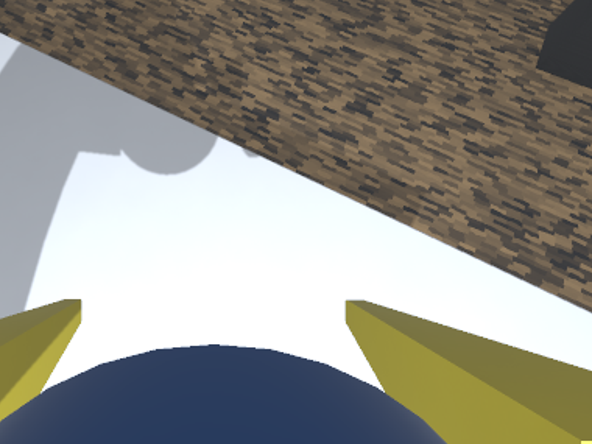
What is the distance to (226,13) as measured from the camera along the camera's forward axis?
1490 mm

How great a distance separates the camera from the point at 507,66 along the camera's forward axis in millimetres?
1580

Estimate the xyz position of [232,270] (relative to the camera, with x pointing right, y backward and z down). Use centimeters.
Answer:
(-6.4, -41.8, 4.7)

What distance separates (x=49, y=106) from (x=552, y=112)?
1.588 m

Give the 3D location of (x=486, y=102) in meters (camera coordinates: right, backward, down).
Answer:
(0.622, -1.524, -0.408)

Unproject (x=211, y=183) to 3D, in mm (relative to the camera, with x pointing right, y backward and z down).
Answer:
(-91, -439, -41)

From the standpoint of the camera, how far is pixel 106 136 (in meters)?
0.435

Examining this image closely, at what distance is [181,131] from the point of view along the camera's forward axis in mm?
450

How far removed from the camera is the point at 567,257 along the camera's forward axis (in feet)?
4.596

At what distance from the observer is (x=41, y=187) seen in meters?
0.408

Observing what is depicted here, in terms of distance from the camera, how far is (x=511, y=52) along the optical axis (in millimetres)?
1601

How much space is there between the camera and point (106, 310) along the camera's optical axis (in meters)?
0.388

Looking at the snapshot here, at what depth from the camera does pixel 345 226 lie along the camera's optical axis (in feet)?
1.470
